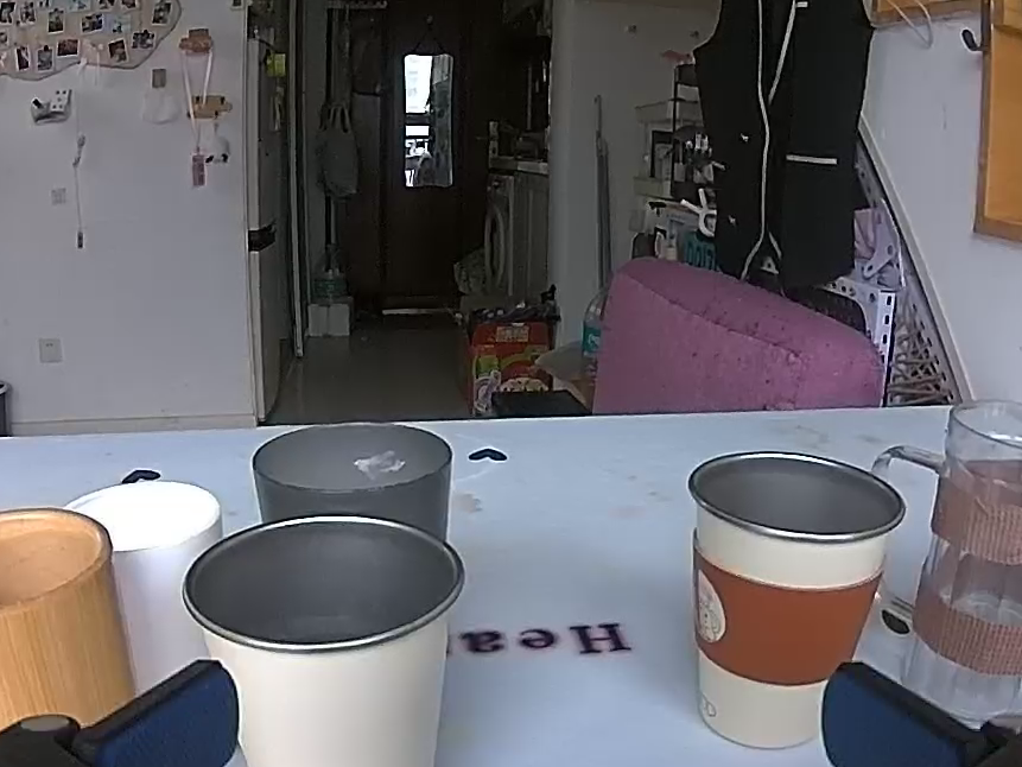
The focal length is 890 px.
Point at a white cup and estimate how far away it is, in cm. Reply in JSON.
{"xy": [159, 559], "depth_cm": 27.4}
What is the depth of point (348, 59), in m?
4.32
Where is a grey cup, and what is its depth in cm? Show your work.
Position in the image: (355, 482)
Edges: (252, 465), (451, 484)
Size in pixels = √((451 - 252)² + (484 - 465)²) = 200 px
Actual size ≈ 7.5 cm
Distance from the camera = focal length × actual size / size in pixels = 890 × 7.5 / 200 = 33.4 cm
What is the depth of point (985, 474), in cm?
32.1
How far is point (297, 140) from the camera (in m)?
3.73
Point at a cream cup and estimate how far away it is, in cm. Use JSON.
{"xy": [331, 690], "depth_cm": 23.0}
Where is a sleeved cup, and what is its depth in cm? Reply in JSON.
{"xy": [788, 601], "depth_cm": 30.5}
